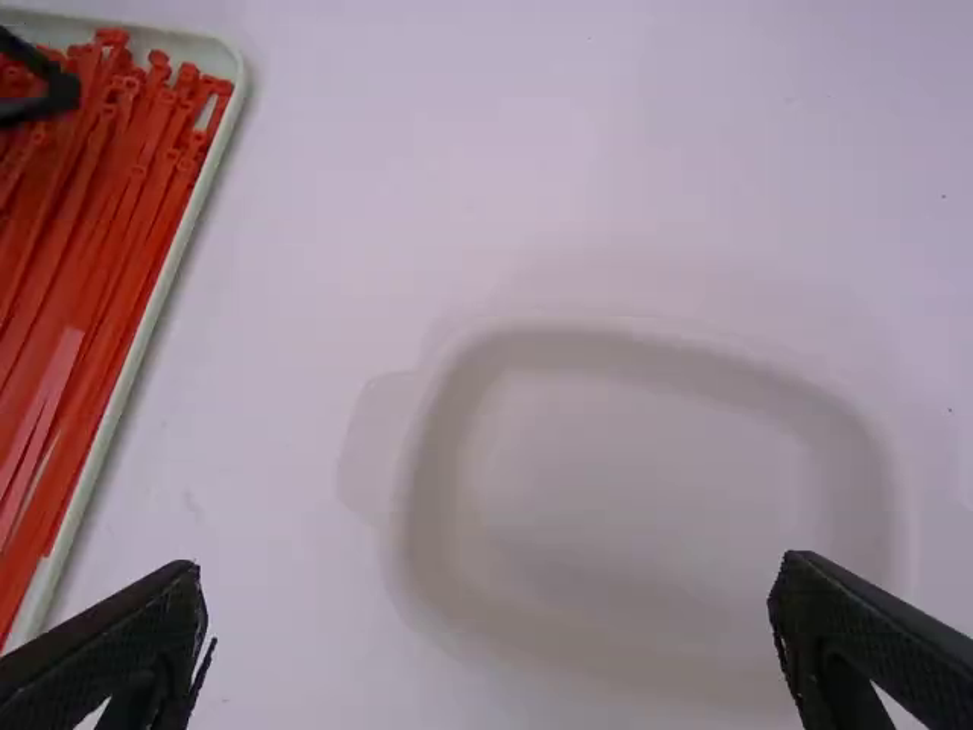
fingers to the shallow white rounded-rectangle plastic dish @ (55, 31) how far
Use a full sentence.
The shallow white rounded-rectangle plastic dish @ (55, 31) is located 44.8 cm from the end effector's fingertips.
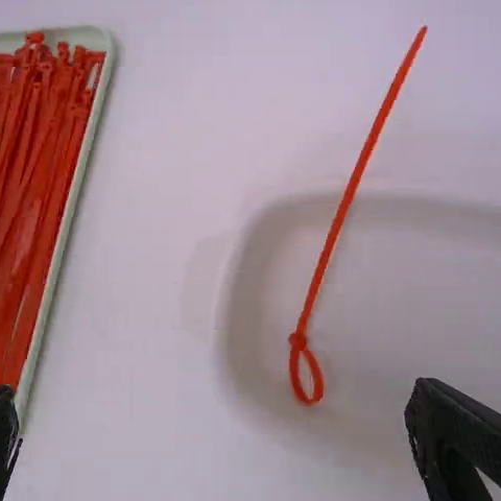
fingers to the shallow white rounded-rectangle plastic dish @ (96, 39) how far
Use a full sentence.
The shallow white rounded-rectangle plastic dish @ (96, 39) is located 36.2 cm from the end effector's fingertips.
